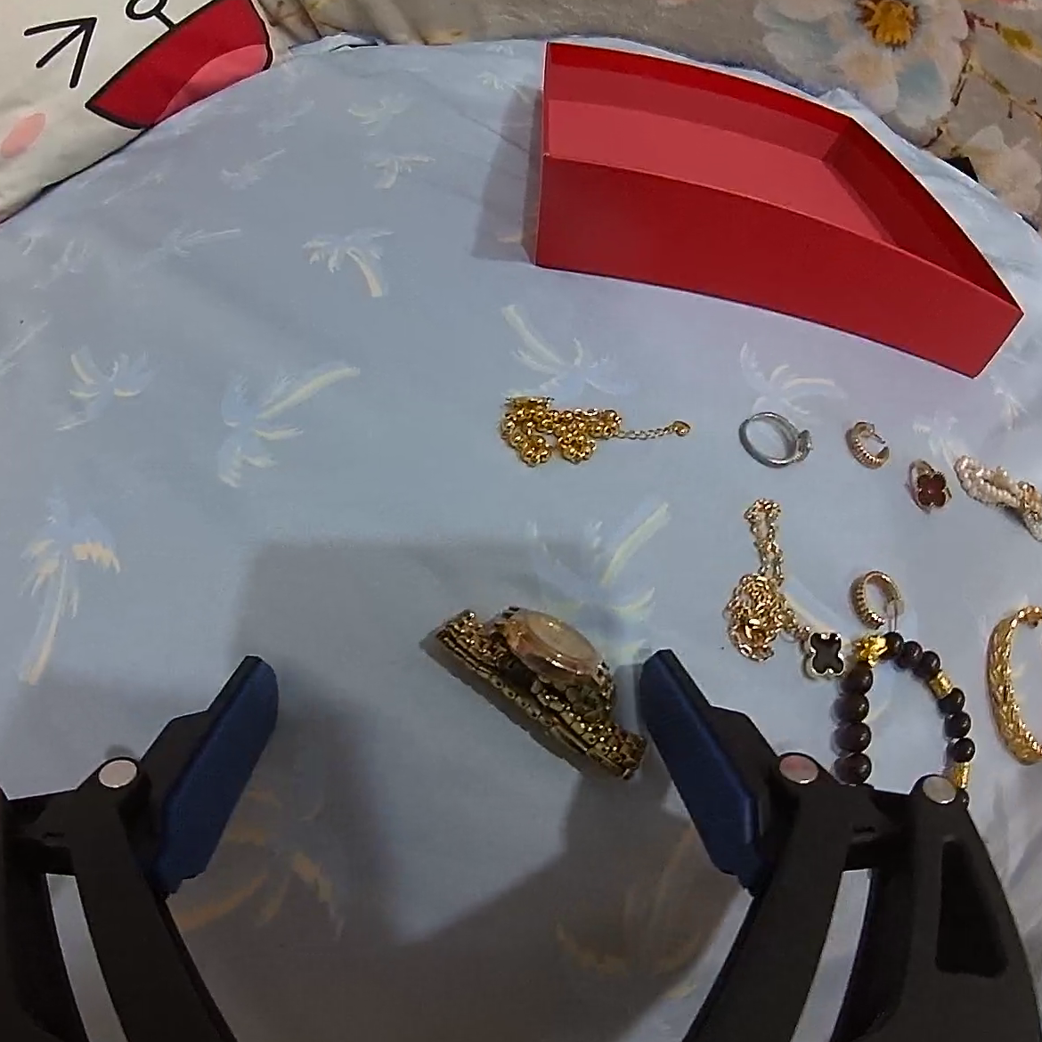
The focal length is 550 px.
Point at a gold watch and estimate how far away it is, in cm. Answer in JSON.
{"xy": [534, 656], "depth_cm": 10.6}
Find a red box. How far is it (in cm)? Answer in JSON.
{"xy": [817, 191], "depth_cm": 25.8}
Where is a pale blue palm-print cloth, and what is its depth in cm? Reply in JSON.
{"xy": [188, 423], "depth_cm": 15.8}
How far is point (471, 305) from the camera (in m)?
0.184
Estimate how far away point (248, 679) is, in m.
0.099
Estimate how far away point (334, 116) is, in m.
0.293
